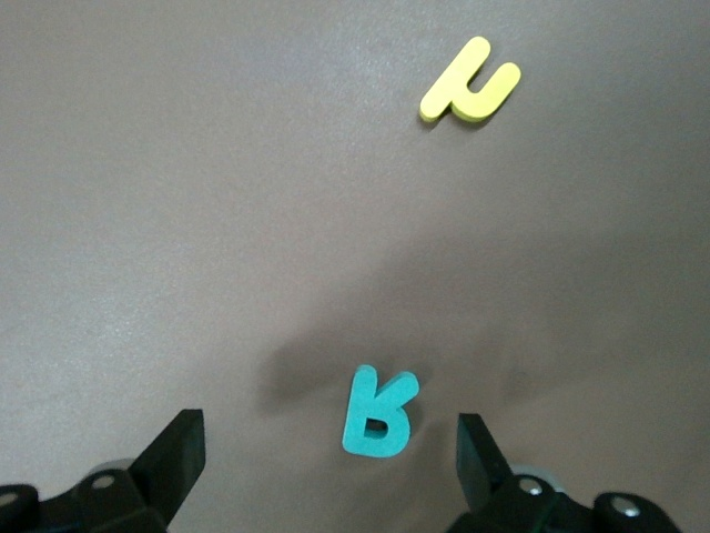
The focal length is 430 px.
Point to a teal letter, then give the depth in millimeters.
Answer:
[378,412], 162 millimeters

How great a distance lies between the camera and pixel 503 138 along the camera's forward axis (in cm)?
16.2

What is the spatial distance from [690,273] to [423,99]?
0.123 m

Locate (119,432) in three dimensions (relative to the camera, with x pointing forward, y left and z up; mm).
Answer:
(174, 97, -66)

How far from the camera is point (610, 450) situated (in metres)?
0.171

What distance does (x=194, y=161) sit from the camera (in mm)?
164

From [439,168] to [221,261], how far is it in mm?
92

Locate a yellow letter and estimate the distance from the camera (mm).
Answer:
[453,86], 155 mm

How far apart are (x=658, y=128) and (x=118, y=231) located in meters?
0.211

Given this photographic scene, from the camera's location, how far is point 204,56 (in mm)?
160

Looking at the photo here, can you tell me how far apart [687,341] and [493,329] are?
7.7cm

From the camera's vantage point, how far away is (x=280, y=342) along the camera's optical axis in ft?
0.557

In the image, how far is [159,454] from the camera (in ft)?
0.387

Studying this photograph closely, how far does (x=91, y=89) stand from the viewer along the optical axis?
162 mm

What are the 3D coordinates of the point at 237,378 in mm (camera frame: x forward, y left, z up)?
(171, 48, -43)

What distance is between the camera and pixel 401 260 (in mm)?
167
